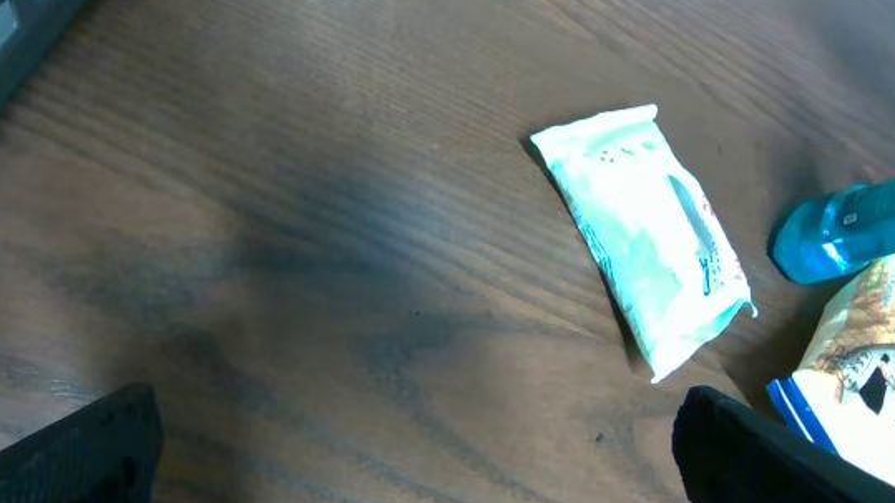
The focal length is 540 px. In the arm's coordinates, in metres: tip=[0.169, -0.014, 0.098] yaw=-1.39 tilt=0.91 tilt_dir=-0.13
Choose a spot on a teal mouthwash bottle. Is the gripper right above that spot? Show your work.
Teal mouthwash bottle: at (865, 223)
Going straight down, the gripper lands at: (298, 432)
Gap right in the image ≈ 0.277 m
Gap up in the image ≈ 0.105 m
Image right, in the arm's axes = (cos(yaw), sin(yaw)) = (cos(-1.39), sin(-1.39)) = (0.180, -0.984)
Image up, in the arm's axes = (-sin(yaw), cos(yaw)) = (0.984, 0.180)
Move = gap right · image right + gap up · image up = 0.277 · (0.180, -0.984) + 0.105 · (0.984, 0.180) = (0.153, -0.254) m
Target = tip + move = (0.169, -0.014) + (0.153, -0.254) = (0.322, -0.268) m
Length of the move = √(0.153² + (-0.254)²) = 0.297 m
Lined up (within 0.02 m)? 0.297 ≥ 0.02, so no
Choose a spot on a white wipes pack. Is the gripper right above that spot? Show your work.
White wipes pack: at (636, 201)
Going straight down, the gripper lands at: (298, 432)
Gap right in the image ≈ 0.137 m
Gap up in the image ≈ 0.098 m
Image right, in the arm's axes = (cos(yaw), sin(yaw)) = (cos(-1.39), sin(-1.39)) = (0.180, -0.984)
Image up, in the arm's axes = (-sin(yaw), cos(yaw)) = (0.984, 0.180)
Move = gap right · image right + gap up · image up = 0.137 · (0.180, -0.984) + 0.098 · (0.984, 0.180) = (0.121, -0.117) m
Target = tip + move = (0.169, -0.014) + (0.121, -0.117) = (0.290, -0.131) m
Length of the move = √(0.121² + (-0.117)²) = 0.168 m
Lined up (within 0.02 m)? 0.168 ≥ 0.02, so no
